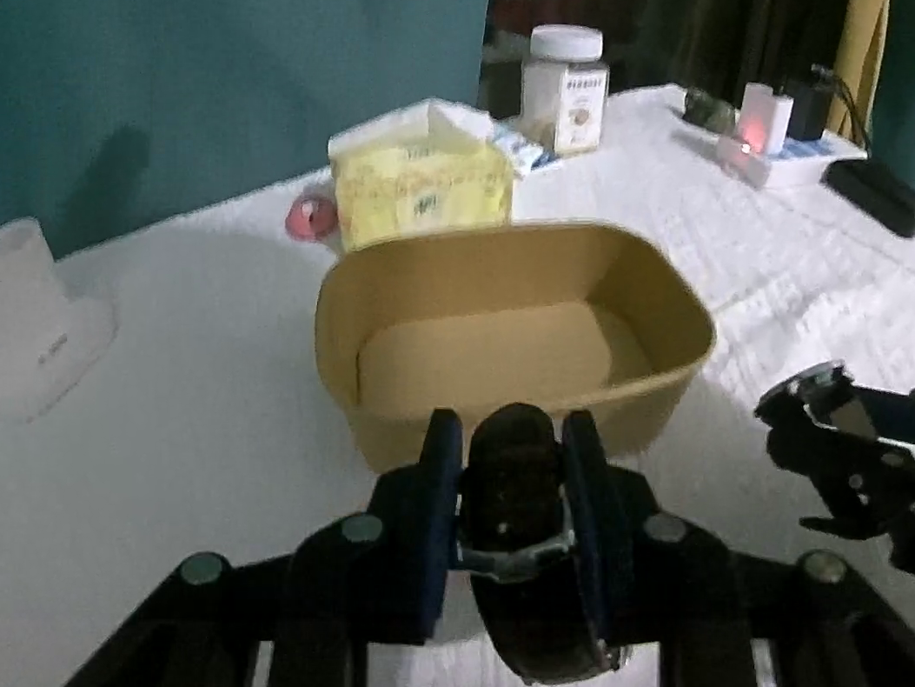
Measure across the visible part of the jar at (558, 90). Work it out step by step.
Real size ~ 8.1 cm
Edge pixels: (520, 86), (607, 96)
Size in the image = sqrt((607 - 520)**2 + (96 - 86)**2) = 88 px
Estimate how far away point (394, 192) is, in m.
0.33
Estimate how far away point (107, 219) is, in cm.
34.3
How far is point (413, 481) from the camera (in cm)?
9.9
